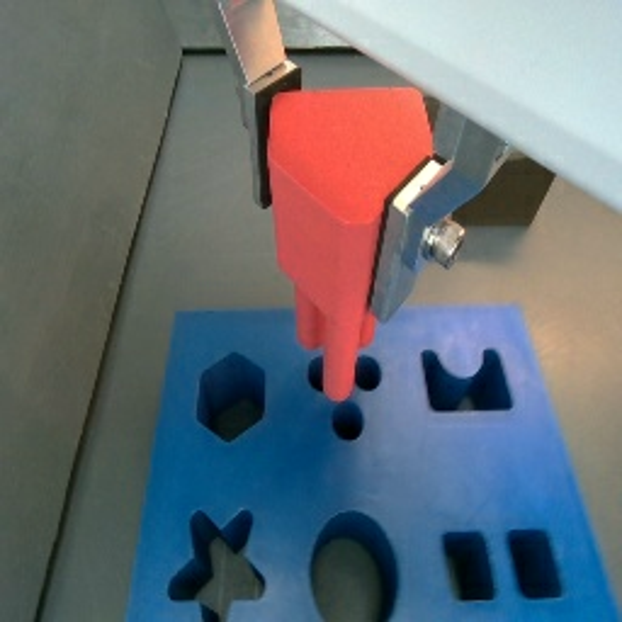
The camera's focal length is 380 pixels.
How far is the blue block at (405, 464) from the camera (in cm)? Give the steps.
Real size ≈ 22.5 cm
Edges: (154, 464), (567, 464)
Size in pixels = 567 − 154 = 413 px
Depth = focal length × real size / size in pixels = 380 × 22.5 / 413 = 20.7 cm
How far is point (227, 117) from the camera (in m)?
0.428
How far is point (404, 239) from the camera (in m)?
0.110
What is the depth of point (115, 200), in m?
0.335
